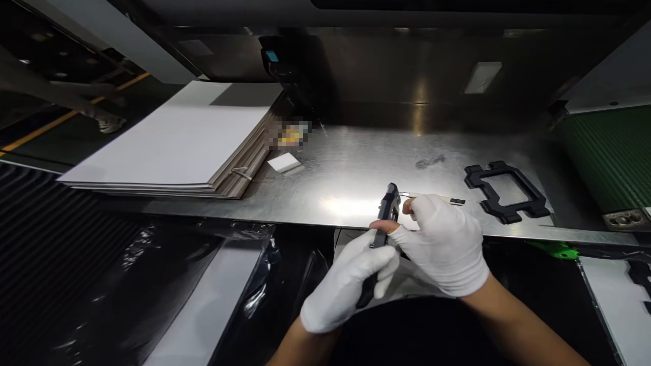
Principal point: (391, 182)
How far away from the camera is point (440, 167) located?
429 millimetres

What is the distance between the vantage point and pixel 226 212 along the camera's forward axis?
1.240 ft

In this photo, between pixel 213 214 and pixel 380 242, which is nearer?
pixel 380 242

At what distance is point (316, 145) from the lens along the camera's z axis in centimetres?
49.4

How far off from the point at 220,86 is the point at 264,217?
578mm

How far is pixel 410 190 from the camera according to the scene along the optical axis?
0.385m

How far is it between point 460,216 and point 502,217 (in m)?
0.228

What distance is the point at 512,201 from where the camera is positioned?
1.215 ft

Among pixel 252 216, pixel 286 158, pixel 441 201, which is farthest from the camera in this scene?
pixel 286 158

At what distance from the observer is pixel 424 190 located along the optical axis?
15.22 inches

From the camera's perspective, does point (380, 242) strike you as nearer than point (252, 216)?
Yes

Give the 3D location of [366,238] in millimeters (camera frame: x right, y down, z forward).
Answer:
(-33, 97, 215)

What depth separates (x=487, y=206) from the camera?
0.360 m

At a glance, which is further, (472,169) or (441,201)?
(472,169)

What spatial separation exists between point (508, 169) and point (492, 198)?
0.121m

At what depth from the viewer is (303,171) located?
43.3 cm

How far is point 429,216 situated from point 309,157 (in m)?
0.421

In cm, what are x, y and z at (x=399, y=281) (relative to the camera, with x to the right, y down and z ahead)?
(1.8, 31.5, 39.6)

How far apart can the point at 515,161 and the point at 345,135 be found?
49.0 centimetres

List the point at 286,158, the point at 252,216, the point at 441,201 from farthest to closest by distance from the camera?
the point at 286,158 → the point at 252,216 → the point at 441,201

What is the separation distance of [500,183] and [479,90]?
377 mm

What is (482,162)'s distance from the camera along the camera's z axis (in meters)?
0.441

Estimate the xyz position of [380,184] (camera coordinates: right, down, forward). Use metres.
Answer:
(-0.026, 0.008, 0.399)
